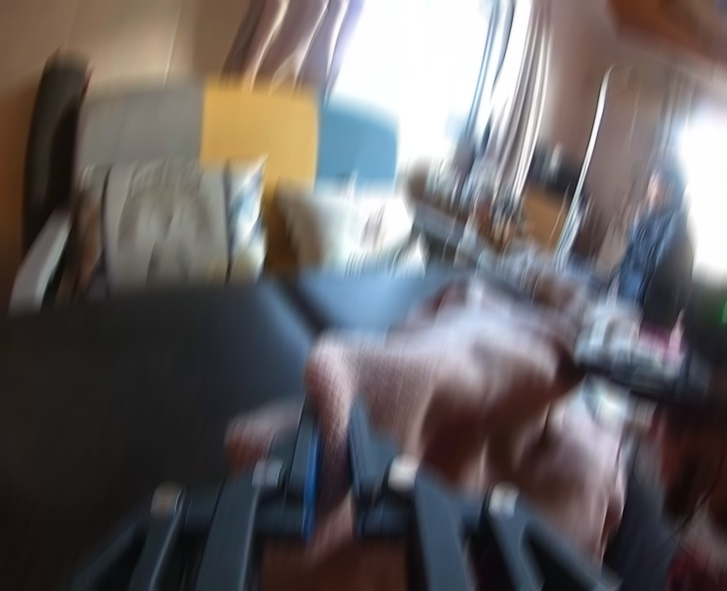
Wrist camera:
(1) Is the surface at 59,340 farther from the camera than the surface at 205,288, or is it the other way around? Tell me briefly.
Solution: The surface at 205,288, by depth.
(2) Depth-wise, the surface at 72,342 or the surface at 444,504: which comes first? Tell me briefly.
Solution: The nearer one is the surface at 444,504.
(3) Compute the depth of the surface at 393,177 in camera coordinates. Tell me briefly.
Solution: I'd estimate 125.4 cm.
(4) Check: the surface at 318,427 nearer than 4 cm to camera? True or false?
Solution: False.
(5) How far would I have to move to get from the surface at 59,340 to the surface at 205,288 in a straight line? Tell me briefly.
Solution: About 21.6 cm, straight-line.
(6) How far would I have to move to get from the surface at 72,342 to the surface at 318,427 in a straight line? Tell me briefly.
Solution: Around 35.0 cm, point to point.
